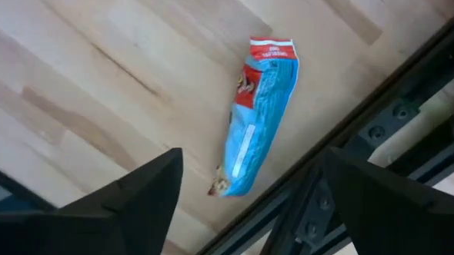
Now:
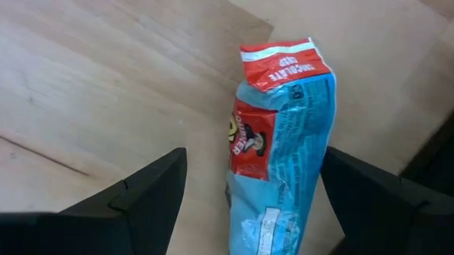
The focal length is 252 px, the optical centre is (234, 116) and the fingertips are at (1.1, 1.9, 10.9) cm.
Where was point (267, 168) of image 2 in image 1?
[252, 101]
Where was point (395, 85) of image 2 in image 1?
[335, 75]
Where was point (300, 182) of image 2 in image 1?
[269, 113]
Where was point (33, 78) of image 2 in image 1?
[140, 32]
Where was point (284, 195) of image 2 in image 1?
[259, 118]
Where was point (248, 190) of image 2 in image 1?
[241, 112]
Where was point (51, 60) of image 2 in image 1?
[152, 24]
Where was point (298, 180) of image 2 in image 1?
[268, 112]
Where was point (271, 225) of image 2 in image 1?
[250, 134]
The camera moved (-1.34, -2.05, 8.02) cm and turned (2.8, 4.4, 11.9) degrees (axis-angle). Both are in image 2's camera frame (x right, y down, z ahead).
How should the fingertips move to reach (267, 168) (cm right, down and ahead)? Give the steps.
In image 1: (252, 101)
Lens distortion: small
Without the rotation = (252, 101) rotated by (-2.8, -4.4, -11.9) degrees = (231, 112)
Shift in y = 112 - 168 = -56 px
Pixels from centre = 112 - 116 = -4 px
Depth = (focal length * move down - pixels from centre * move ahead) / shift = (252 * (-2.05) - (-4) * 8.02) / (-56) = (-516.6 - (-32.08)) / (-56) = -484.52 / (-56) = 8.7 cm
Right of the camera = (x - centre x) * depth / focal length = (267 - 234) * 8.7 / 252 = 1.1 cm
Down from the camera = (y - centre y) * depth / focal length = (168 - 116) * 8.7 / 252 = 1.8 cm
From the fingertips = (right, down, depth) - fingertips = (1.1, 1.8, 8.7) - (1.1, 1.9, 10.9) = (0.0, -0.1, -2.2) cm
Would closing now pinch that exact spot? yes
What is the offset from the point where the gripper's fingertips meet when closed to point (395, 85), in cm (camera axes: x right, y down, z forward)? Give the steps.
In image 1: (335, 75)
Lens distortion: small
Without the rotation = (335, 75) rotated by (-2.8, -4.4, -11.9) degrees = (304, 71)
Shift in x = 304 - 395 = -91 px
Pixels from centre = 304 - 234 = 70 px
Depth = (focal length * move right - pixels from centre * move ahead) / shift = (252 * (-1.34) - 70 * 8.02) / (-91) = (-337.68 - 561.4) / (-91) = -899.08 / (-91) = 9.9 cm
Right of the camera = (x - centre x) * depth / focal length = (395 - 234) * 9.9 / 252 = 6.3 cm
Down from the camera = (y - centre y) * depth / focal length = (85 - 116) * 9.9 / 252 = -1.2 cm
From the fingertips = (right, down, depth) - fingertips = (6.3, -1.2, 9.9) - (1.1, 1.9, 10.9) = (5.2, -3.1, -1.0) cm
Would closing now pinch that exact spot? no
